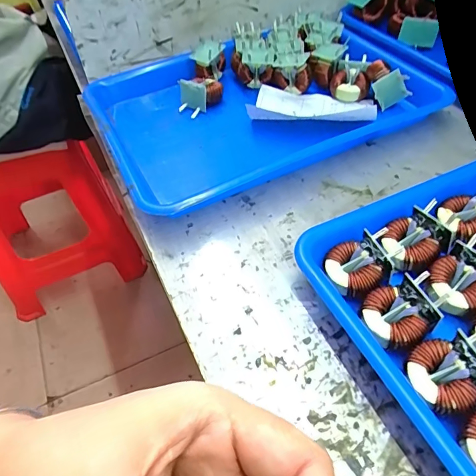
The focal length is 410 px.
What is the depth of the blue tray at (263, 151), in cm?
44.0
